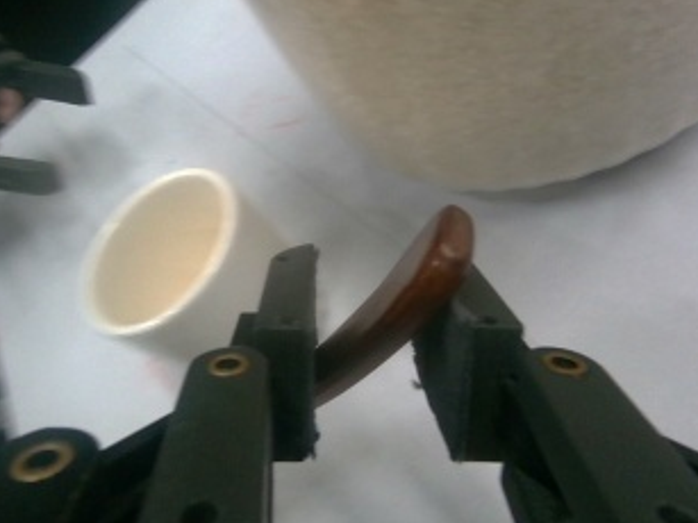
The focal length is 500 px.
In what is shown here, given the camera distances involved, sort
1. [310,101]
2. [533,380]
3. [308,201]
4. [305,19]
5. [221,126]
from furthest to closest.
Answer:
1. [221,126]
2. [310,101]
3. [308,201]
4. [305,19]
5. [533,380]

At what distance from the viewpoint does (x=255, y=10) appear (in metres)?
0.145

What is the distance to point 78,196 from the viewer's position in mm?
335

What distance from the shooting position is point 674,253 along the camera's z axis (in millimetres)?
159

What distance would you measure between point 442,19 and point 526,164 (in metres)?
0.061

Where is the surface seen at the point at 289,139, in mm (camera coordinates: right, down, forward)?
(-33, -67, 269)

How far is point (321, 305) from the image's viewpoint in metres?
0.206

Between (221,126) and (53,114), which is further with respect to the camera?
(53,114)

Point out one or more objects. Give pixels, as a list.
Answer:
- handle (396, 303)

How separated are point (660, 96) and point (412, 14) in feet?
0.246

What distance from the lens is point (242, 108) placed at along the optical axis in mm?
304

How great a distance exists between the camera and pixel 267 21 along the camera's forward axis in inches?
5.72

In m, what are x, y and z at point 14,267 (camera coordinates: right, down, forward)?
(-0.230, 0.004, 0.325)

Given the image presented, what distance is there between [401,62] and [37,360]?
0.260 metres

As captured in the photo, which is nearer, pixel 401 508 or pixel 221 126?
pixel 401 508

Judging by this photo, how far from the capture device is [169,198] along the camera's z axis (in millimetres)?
180

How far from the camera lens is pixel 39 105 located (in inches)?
17.30

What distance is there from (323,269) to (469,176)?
2.99 inches
